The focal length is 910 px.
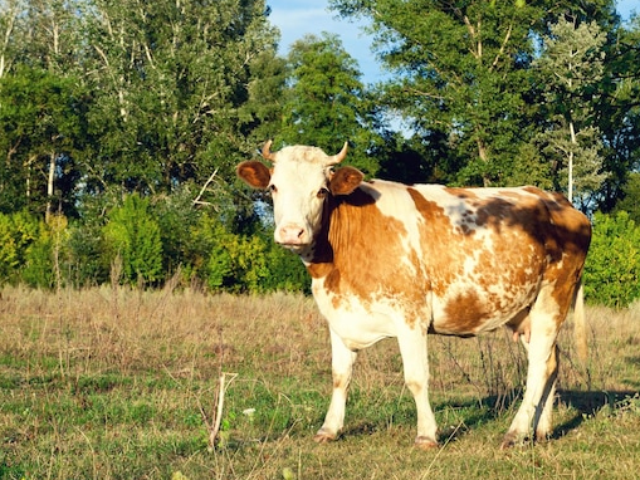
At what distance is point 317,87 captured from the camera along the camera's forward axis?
4039cm

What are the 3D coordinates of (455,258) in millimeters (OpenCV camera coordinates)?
(1226, 165, 8141)

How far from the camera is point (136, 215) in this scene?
33.3 meters

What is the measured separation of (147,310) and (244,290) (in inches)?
738

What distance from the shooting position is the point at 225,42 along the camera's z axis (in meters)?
50.2

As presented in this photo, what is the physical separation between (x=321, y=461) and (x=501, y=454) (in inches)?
63.1

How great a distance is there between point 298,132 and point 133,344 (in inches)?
1094

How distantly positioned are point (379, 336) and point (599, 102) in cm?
375

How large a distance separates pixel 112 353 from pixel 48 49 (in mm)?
41111

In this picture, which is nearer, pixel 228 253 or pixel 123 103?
pixel 228 253

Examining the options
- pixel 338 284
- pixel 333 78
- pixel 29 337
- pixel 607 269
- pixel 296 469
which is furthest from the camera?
pixel 333 78

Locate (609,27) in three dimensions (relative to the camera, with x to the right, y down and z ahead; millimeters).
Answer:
(16366, -12064, 50746)

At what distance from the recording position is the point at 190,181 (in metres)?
46.8

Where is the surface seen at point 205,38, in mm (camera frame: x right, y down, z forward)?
(-6043, -10666, 47984)

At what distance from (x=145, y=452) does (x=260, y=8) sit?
152ft

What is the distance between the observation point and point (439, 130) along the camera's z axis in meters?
46.7

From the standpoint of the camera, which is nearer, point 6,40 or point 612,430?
point 612,430

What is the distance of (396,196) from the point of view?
8372 mm

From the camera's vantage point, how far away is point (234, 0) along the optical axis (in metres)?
49.0

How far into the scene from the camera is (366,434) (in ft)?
27.3

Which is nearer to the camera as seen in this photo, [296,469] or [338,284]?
[296,469]

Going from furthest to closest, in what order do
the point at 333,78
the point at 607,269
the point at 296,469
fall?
the point at 333,78 → the point at 607,269 → the point at 296,469

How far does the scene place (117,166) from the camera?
4589cm
